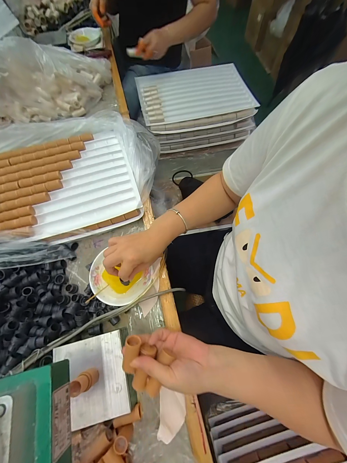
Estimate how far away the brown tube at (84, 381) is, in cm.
29.5
